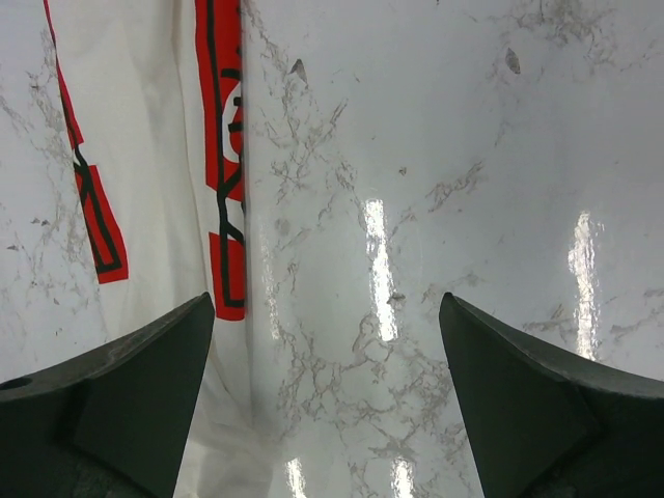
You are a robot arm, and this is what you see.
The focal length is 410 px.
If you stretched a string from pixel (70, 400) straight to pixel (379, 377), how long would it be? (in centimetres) 23.6 centimetres
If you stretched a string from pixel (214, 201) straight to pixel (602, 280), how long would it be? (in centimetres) 25.2 centimetres
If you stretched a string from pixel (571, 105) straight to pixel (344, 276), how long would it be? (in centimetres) 16.3 centimetres
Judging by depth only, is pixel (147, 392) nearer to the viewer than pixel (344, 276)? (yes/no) yes
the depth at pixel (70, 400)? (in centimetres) 6.9 centimetres
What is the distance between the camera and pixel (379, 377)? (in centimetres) 28.2 centimetres
